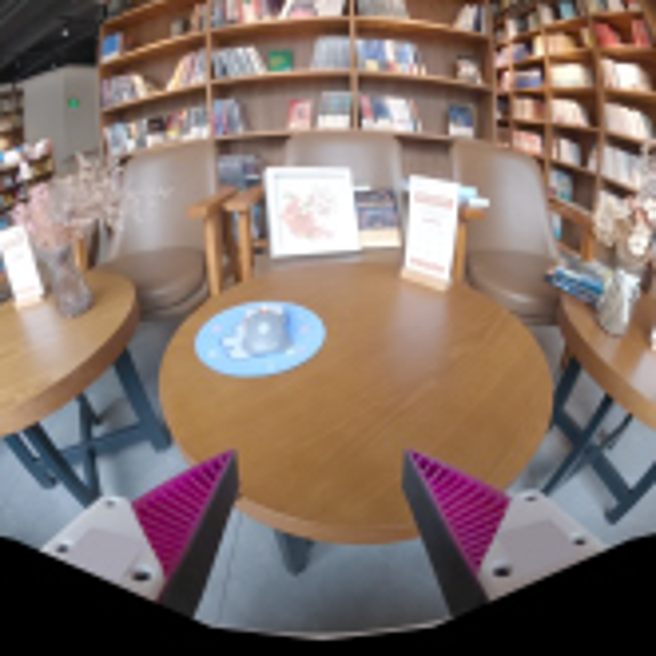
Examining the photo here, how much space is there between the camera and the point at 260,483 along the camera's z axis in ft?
1.045

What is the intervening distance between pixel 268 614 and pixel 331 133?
147.6 centimetres

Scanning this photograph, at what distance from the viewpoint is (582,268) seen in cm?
74.6

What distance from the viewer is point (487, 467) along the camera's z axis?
1.064 feet

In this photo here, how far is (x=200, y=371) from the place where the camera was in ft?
1.508

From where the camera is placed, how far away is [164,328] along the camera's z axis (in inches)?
60.79

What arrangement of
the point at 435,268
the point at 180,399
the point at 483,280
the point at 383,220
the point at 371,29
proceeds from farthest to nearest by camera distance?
the point at 371,29
the point at 383,220
the point at 483,280
the point at 435,268
the point at 180,399

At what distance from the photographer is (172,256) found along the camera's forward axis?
1134 mm

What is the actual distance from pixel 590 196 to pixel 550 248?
1.806m

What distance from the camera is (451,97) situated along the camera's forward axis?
6.008 feet

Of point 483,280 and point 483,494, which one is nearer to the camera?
point 483,494

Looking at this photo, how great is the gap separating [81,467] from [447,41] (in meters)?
2.891

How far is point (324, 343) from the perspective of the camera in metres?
0.519

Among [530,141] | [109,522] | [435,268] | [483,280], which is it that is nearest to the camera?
[109,522]

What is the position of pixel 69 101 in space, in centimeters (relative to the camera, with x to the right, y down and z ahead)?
(-437.6, -384.8, 356.1)

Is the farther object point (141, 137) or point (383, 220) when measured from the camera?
point (141, 137)

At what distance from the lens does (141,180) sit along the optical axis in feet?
3.827

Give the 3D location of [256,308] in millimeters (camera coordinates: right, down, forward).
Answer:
(-127, -35, 608)

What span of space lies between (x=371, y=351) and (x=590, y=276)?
2.128ft

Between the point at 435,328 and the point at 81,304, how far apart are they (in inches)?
26.94

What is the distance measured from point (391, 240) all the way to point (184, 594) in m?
1.160

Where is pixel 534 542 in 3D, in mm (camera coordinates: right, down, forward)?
(58, 60, 70)

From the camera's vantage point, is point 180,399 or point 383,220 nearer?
point 180,399
